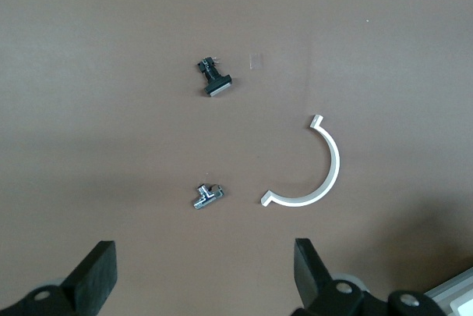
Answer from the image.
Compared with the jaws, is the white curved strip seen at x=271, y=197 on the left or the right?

right

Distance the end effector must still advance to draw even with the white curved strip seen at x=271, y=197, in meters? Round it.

0.39

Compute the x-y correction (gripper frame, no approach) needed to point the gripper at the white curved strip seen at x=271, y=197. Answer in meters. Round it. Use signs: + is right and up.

0.09, -0.09

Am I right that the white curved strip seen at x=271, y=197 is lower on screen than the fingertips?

no

